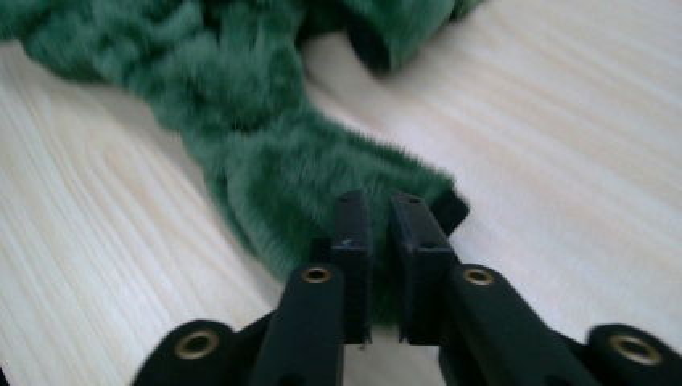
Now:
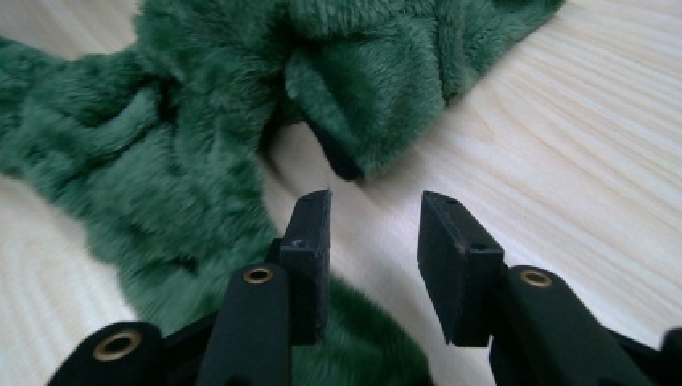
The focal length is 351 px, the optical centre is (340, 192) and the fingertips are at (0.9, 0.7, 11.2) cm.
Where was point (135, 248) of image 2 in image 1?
[198, 114]
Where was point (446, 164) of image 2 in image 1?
[454, 64]
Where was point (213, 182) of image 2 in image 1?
[260, 64]
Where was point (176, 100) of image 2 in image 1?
[216, 11]
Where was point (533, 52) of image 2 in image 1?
out of view
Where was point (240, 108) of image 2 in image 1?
[282, 3]
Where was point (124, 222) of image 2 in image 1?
[190, 91]
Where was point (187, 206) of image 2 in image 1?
[241, 79]
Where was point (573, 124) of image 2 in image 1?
[564, 33]
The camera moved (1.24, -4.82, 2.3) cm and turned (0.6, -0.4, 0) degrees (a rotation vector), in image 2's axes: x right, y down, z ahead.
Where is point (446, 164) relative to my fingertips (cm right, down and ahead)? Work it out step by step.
Match in image 1: (454, 64)
Lens distortion: small
Without the rotation = (454, 64) rotated by (-0.6, 0.4, 0) degrees = (456, 68)
Parallax in y = 68 - 164 = -96 px
Pixels from centre = 68 - 192 = -124 px
Depth = (focal length × move down - pixels from centre × move ahead) / parallax = (351 × (-4.82) - (-124) × 2.3) / (-96) = (-1691.82 - (-285.2)) / (-96) = -1406.62 / (-96) = 14.7 cm
Right of the camera = (x - centre x) × depth / focal length = (446 - 340) × 14.7 / 351 = 4.4 cm
Down from the camera = (y - centre y) × depth / focal length = (164 - 192) × 14.7 / 351 = -1.2 cm
Offset = (right, down, depth) - fingertips = (4.4, -1.2, 14.7) - (0.9, 0.7, 11.2) = (3.5, -1.9, 3.5) cm
If I closed now, would that point be between the fingertips? no
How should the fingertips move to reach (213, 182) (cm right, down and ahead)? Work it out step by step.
Match in image 1: (260, 64)
Lens distortion: small
Without the rotation = (260, 64) rotated by (-0.6, 0.4, 0) degrees = (263, 68)
Parallax in y = 68 - 182 = -114 px
Pixels from centre = 68 - 192 = -124 px
Depth = (focal length × move down - pixels from centre × move ahead) / parallax = (351 × (-4.82) - (-124) × 2.3) / (-114) = (-1691.82 - (-285.2)) / (-114) = -1406.62 / (-114) = 12.3 cm
Right of the camera = (x - centre x) × depth / focal length = (213 - 340) × 12.3 / 351 = -4.5 cm
Down from the camera = (y - centre y) × depth / focal length = (182 - 192) × 12.3 / 351 = -0.4 cm
Offset = (right, down, depth) - fingertips = (-4.5, -0.4, 12.3) - (0.9, 0.7, 11.2) = (-5.4, -1.1, 1.1) cm
If I closed now, would that point be between the fingertips? no
